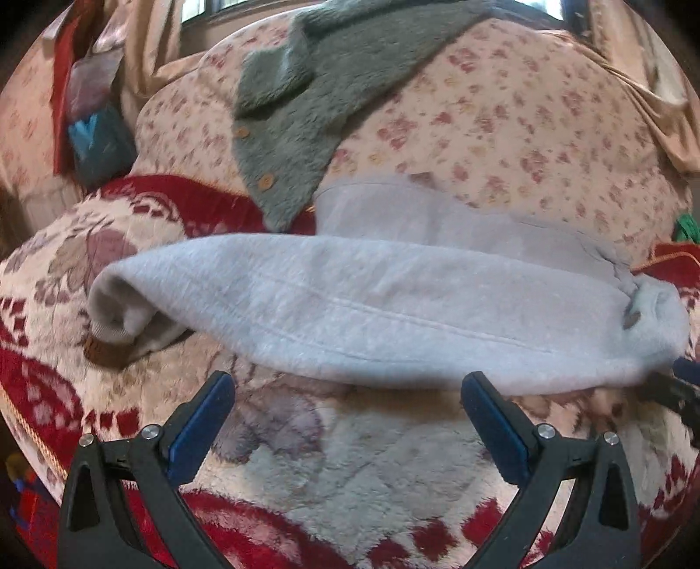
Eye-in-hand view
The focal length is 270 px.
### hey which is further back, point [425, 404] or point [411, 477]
point [425, 404]

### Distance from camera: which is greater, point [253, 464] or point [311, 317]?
point [311, 317]

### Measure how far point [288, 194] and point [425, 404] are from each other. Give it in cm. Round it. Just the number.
36

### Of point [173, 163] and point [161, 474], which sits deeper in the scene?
point [173, 163]

